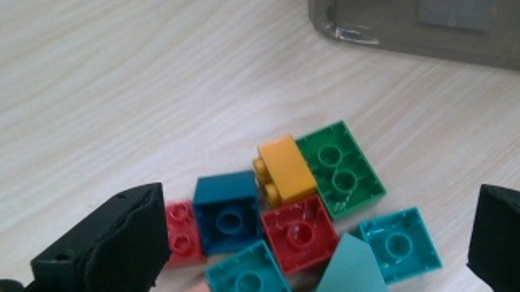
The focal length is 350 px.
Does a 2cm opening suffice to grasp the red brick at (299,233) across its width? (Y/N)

N

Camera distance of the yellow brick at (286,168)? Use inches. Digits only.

6.9

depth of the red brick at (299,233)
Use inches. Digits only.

6.9

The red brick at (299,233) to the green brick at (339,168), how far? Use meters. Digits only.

0.043

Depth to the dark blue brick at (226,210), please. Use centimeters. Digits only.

17.5

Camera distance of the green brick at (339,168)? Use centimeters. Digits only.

19.3

